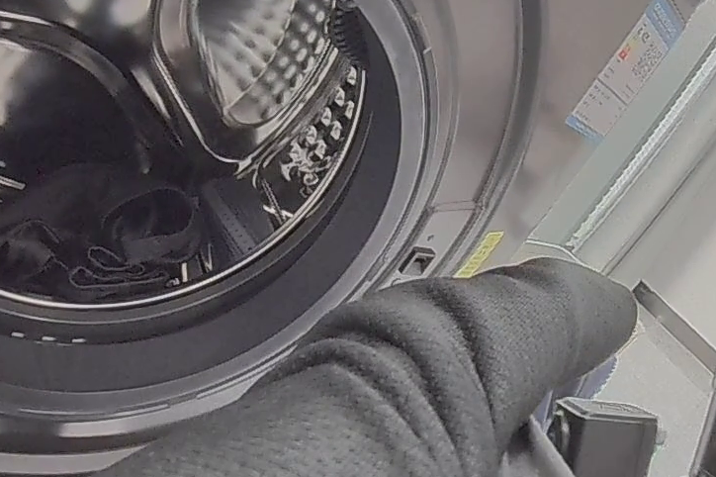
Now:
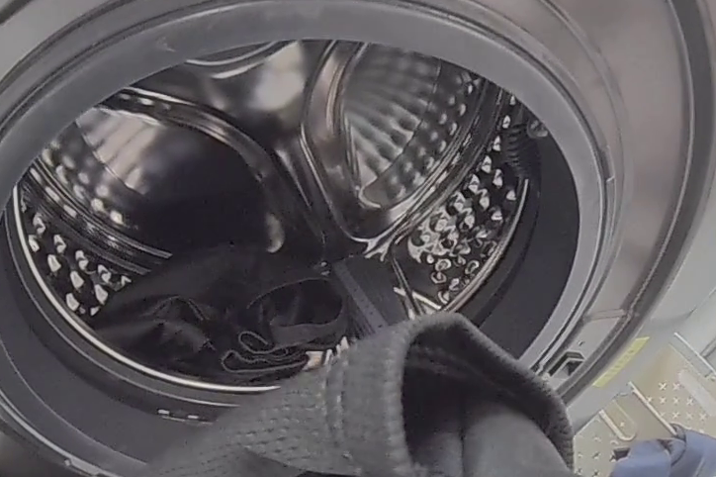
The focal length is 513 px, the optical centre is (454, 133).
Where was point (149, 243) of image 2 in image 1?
[14, 178]
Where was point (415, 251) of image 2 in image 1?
[285, 170]
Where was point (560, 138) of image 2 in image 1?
[363, 5]
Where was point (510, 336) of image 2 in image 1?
[352, 231]
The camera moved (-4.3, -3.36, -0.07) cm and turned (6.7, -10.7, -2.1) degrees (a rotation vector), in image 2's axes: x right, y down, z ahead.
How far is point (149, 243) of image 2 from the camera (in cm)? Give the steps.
Same point in image 1: (14, 178)
Lens distortion: too large to triangulate
Depth by eye ≈ 49.8 cm
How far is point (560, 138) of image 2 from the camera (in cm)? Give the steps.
Same point in image 1: (363, 5)
Lens distortion: small
Without the rotation = (363, 5) rotated by (-6.7, 10.7, 2.1) degrees = (464, 67)
Disparity in x = 464 − 560 = -96 px
Pixels from centre = 464 − 454 = 10 px
Depth = (focal length × move right − pixels from centre × move ahead) ÷ disparity = (513 × (-4.3) − 10 × (-0.07)) ÷ (-96) = (-2205.9 − (-0.7)) ÷ (-96) = -2205.2 ÷ (-96) = 23.0 cm
